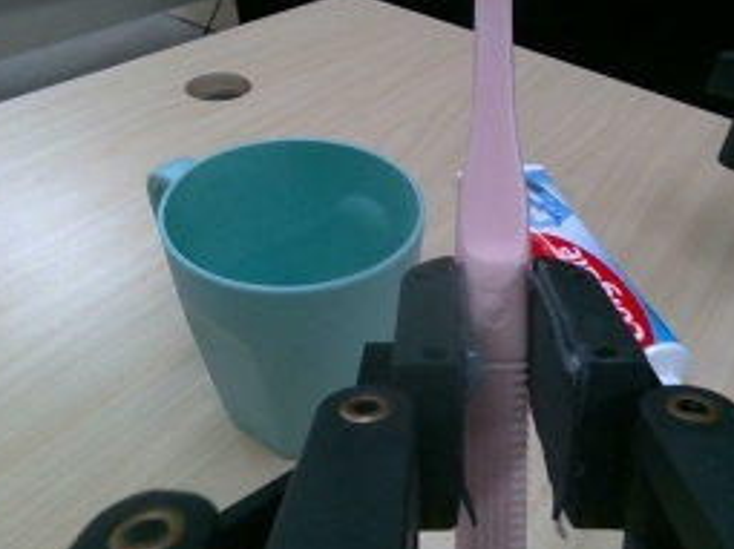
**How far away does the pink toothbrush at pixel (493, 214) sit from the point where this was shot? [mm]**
86

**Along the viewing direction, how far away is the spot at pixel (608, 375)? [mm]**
70

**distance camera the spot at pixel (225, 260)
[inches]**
9.9

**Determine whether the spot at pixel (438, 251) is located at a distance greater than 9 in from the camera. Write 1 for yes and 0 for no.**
1

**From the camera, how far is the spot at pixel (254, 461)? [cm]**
25.3

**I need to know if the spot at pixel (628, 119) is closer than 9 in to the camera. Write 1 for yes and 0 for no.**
0

